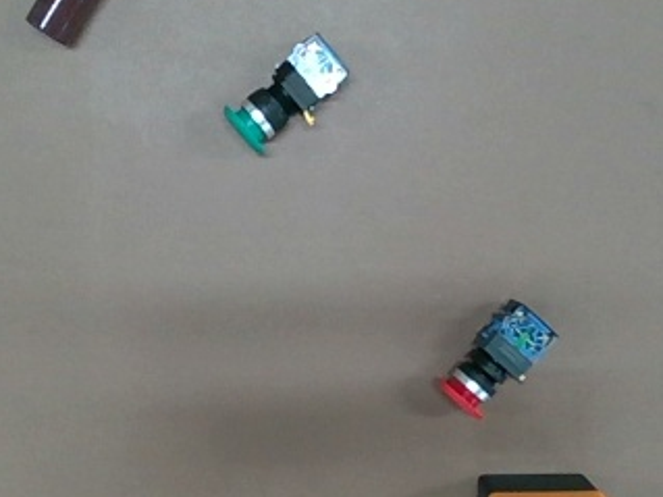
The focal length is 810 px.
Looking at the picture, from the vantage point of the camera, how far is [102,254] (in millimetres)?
538

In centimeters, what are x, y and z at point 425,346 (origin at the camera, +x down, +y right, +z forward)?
(6.7, 6.3, 55.5)

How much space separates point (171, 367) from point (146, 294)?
53 mm

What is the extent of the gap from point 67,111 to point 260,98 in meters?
0.13

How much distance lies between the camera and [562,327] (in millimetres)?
558

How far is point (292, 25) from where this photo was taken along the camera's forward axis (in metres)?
0.53

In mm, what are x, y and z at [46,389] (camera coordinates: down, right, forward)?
(99, -199, 547)

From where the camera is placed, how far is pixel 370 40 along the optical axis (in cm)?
52.9

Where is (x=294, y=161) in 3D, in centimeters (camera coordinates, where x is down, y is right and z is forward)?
(-5.8, -2.6, 53.6)

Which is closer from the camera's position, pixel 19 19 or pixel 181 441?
pixel 19 19

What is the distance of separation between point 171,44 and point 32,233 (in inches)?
6.21

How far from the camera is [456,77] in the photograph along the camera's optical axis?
53.5 centimetres

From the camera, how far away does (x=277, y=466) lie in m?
0.56

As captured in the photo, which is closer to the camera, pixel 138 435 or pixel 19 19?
pixel 19 19

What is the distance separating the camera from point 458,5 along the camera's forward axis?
0.53 metres

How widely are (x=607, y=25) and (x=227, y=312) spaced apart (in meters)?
0.31

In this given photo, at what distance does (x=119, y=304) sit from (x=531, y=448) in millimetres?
303

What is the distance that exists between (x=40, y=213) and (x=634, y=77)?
0.40 meters

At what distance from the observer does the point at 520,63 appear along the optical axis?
21.08 inches

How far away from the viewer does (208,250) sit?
0.54 metres
